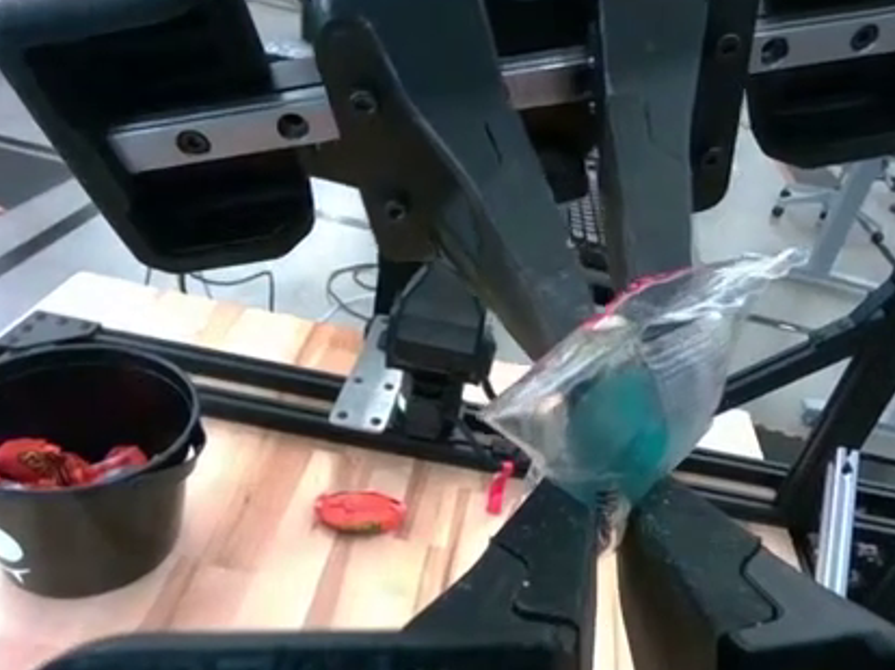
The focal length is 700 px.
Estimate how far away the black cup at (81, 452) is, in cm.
46.9
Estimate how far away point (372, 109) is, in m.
0.121
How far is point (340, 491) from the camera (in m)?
0.569
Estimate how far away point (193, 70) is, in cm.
12.9
